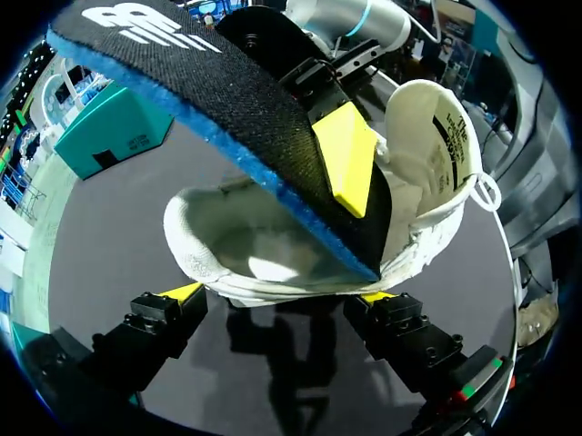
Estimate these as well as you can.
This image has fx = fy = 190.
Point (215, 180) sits 24.0 cm from the camera.
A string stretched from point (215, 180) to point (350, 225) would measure 21.9 cm.
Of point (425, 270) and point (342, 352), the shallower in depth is point (342, 352).
